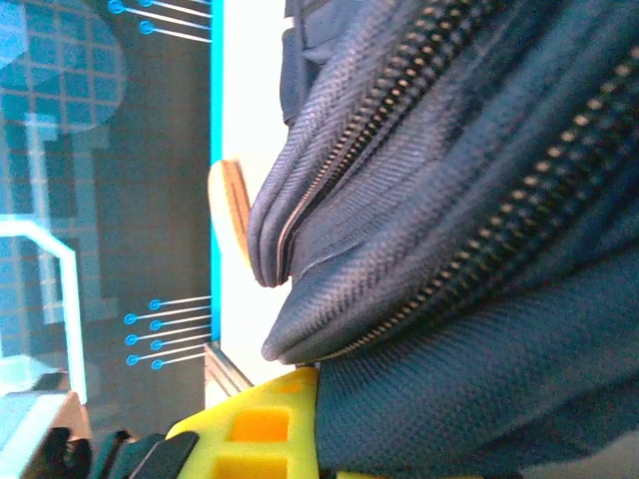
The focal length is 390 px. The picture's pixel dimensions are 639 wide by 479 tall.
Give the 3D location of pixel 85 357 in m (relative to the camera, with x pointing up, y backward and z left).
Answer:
(-0.179, -0.606, 0.369)

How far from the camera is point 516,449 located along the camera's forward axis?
5.9 centimetres

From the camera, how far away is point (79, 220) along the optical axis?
1.861 ft

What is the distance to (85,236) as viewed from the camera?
0.57m

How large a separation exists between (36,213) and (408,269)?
625mm

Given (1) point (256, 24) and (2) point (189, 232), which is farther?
(2) point (189, 232)

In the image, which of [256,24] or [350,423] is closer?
[350,423]

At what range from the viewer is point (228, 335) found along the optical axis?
632mm

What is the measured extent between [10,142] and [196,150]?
0.24 metres

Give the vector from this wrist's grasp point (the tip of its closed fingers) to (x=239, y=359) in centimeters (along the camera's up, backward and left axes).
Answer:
(-14.4, -50.5, 12.7)

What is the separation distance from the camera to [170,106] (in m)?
0.61

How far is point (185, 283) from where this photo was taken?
2.226 ft

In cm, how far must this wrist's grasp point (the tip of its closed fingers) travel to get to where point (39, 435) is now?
10.0

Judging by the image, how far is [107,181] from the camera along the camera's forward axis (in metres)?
0.58

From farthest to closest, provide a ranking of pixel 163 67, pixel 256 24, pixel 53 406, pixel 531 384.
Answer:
pixel 163 67 > pixel 256 24 > pixel 53 406 > pixel 531 384

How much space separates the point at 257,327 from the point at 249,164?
0.22 metres

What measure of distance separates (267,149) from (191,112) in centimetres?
23.2

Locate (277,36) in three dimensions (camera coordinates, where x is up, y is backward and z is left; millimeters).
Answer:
(235, -441, 50)

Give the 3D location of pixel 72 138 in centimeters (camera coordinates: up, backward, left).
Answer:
(14.8, -54.4, 35.0)

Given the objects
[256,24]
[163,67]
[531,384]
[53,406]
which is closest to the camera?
[531,384]

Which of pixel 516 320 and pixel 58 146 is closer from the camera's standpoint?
pixel 516 320

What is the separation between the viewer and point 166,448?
59 mm

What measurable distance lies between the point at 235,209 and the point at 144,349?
32.7 centimetres

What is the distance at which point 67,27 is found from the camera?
0.52 meters

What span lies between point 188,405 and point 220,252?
0.994 feet

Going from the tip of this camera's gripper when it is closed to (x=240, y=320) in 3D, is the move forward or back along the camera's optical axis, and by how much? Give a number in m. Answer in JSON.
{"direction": "forward", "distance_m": 0.490}

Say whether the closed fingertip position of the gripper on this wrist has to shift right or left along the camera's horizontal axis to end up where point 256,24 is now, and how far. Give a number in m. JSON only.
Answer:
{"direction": "left", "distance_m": 0.081}
